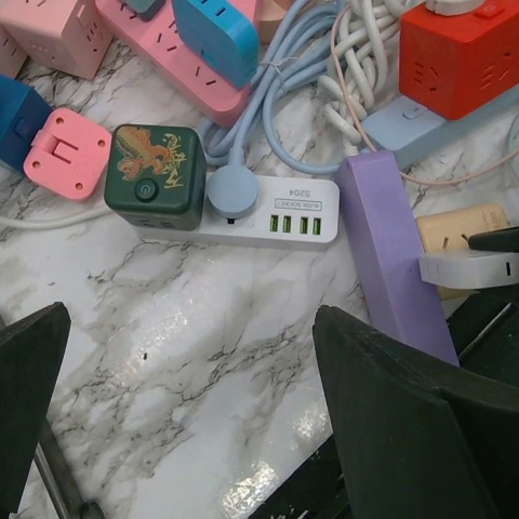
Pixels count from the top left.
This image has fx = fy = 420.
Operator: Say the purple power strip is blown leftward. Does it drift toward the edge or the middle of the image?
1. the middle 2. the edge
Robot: 1. the middle
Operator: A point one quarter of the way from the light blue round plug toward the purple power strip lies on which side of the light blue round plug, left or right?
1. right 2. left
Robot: 1. right
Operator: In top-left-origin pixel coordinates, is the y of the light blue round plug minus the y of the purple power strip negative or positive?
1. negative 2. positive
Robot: 1. negative
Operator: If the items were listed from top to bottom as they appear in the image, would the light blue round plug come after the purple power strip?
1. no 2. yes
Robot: 1. no
